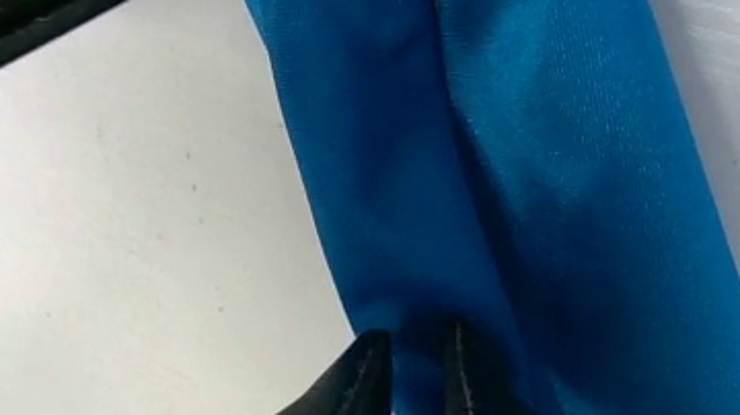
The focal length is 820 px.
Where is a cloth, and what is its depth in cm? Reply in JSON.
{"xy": [479, 99], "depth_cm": 13.7}
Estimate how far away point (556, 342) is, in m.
0.150
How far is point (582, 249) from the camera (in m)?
0.139
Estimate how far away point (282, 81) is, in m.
0.140
